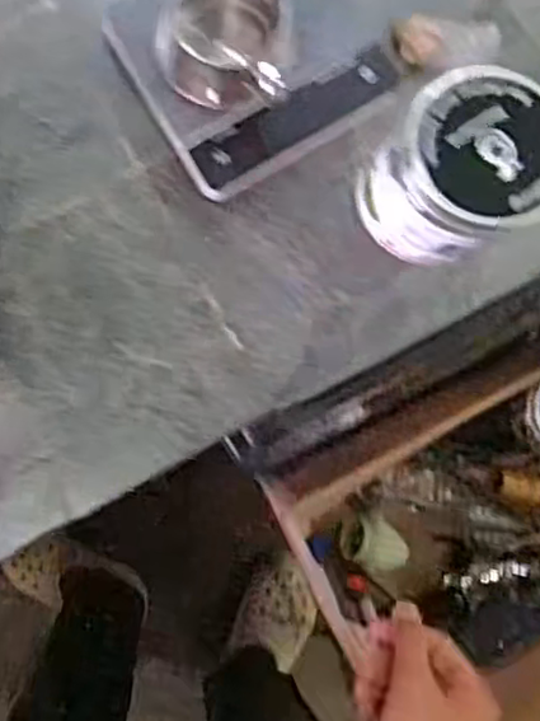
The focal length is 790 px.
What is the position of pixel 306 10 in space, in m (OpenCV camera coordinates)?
(0.029, -0.246, 0.533)

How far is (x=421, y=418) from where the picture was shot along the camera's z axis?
0.957 meters

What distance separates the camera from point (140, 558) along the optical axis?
4.850ft

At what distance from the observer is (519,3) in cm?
57.4

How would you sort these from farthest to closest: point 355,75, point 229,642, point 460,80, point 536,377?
point 229,642 > point 536,377 > point 355,75 > point 460,80

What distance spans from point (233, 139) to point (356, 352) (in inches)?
16.62

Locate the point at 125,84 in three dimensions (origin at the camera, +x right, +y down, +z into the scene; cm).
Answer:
(-10.3, -19.9, 53.9)

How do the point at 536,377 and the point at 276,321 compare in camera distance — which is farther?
the point at 536,377

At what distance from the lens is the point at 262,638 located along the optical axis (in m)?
1.447

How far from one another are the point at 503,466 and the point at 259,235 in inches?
23.94

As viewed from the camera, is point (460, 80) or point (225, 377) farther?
point (225, 377)

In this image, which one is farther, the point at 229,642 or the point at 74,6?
the point at 229,642

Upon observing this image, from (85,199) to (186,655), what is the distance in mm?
1078

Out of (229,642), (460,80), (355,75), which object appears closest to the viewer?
(460,80)

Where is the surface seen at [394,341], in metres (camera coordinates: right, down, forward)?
(0.131, -0.028, 0.912)

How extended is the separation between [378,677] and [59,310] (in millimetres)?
337

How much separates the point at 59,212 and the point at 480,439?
0.716 metres

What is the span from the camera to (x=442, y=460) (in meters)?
1.084

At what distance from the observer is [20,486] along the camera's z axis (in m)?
0.524

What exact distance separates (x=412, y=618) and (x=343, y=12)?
43.1 centimetres

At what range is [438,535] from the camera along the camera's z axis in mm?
1079

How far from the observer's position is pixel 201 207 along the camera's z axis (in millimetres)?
546

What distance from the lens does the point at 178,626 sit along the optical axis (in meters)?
1.457
